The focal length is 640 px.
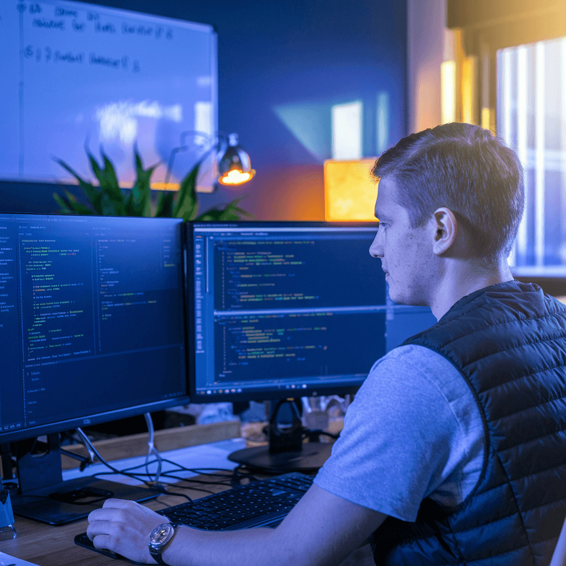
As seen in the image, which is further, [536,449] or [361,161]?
[361,161]

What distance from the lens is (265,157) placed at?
134 inches

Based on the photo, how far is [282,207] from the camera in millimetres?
3480

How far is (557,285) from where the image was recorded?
3.26 meters

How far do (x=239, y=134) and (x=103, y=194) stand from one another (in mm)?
1074

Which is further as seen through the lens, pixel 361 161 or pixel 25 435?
pixel 361 161

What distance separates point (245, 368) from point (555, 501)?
733 millimetres

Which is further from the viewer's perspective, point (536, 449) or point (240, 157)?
point (240, 157)

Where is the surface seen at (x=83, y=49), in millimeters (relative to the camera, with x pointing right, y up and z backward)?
(-867, 1016, -2791)

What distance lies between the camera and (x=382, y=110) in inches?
153

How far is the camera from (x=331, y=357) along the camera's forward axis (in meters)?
1.41

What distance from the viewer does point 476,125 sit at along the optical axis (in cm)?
95

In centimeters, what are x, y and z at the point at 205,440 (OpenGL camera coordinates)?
(-19, -38, -154)

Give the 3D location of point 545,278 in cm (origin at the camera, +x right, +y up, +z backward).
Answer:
(136, 2, -332)

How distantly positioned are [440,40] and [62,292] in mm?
3305

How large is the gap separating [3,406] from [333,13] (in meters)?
3.20

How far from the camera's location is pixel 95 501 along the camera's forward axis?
1.12 m

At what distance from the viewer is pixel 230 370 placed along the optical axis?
135 centimetres

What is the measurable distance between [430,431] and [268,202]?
280cm

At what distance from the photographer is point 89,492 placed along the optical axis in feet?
3.80

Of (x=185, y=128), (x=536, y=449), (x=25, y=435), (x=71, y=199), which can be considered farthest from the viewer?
(x=185, y=128)

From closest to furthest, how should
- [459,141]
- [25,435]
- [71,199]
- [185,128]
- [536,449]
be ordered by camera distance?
[536,449] < [459,141] < [25,435] < [71,199] < [185,128]

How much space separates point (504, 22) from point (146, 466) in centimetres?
323
